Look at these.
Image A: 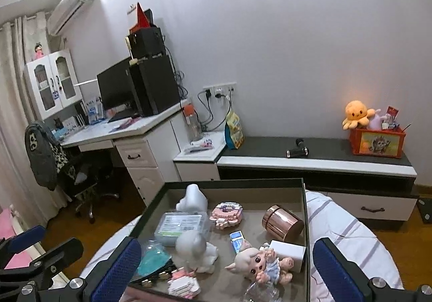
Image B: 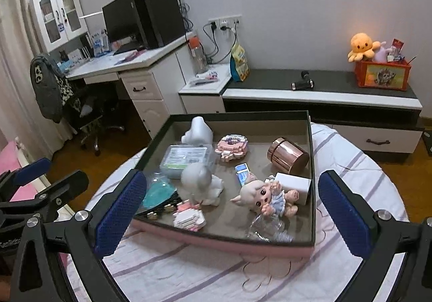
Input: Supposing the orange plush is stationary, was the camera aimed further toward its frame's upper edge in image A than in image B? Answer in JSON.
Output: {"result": "yes"}
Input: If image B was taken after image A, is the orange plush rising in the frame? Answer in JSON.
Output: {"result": "yes"}
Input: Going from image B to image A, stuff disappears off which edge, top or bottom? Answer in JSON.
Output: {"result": "bottom"}
